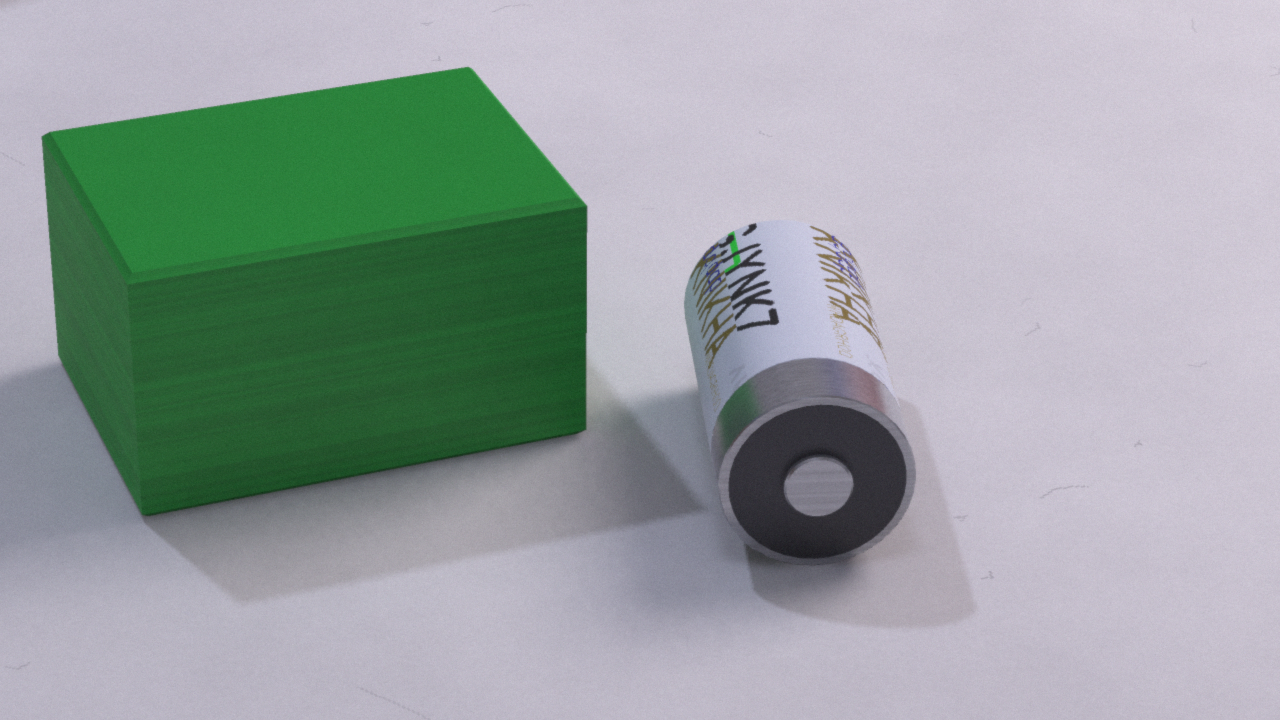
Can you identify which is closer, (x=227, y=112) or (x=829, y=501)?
(x=829, y=501)

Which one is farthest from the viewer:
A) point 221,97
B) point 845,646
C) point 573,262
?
point 221,97

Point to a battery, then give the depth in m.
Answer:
(797, 394), 0.474 m

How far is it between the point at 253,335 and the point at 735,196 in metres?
0.12

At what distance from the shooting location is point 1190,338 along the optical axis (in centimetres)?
54.1

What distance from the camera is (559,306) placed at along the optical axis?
1.648 ft

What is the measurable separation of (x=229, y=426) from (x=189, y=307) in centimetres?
2.0

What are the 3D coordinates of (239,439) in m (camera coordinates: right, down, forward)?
(-0.054, 0.011, 0.493)

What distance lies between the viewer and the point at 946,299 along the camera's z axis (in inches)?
21.67

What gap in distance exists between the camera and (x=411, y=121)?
51.6 cm

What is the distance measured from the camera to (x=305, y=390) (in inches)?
19.43

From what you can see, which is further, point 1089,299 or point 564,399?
point 1089,299

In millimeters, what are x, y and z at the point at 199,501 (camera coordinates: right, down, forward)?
(-59, 19, 495)

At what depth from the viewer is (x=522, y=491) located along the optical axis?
501 millimetres

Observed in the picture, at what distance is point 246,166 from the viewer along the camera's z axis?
503 mm

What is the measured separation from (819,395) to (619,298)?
0.269ft

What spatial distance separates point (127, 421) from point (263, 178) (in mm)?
38

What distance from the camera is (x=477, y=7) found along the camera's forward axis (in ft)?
2.10
